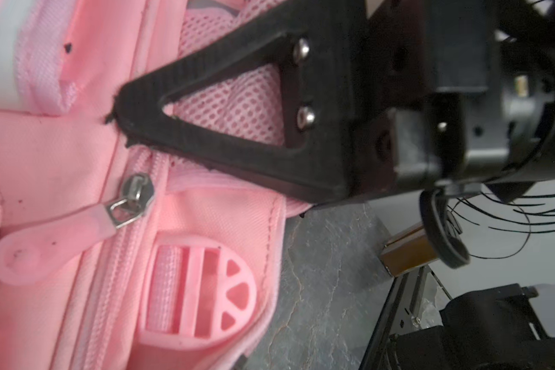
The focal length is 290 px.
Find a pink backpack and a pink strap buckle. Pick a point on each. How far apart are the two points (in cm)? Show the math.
Pink backpack: pixel (39, 336), depth ~ 8.6 cm
Pink strap buckle: pixel (198, 300), depth ~ 10.2 cm
Offset across the image ~ 4.6 cm
Depth offset = 10.2 - 8.6 = 1.6 cm
Straight-line distance = sqrt(offset across the image**2 + depth offset**2) = sqrt(4.6**2 + 1.6**2) = 4.9 cm
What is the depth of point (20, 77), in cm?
9.1
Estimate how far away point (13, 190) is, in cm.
9.3
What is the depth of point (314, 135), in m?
0.10
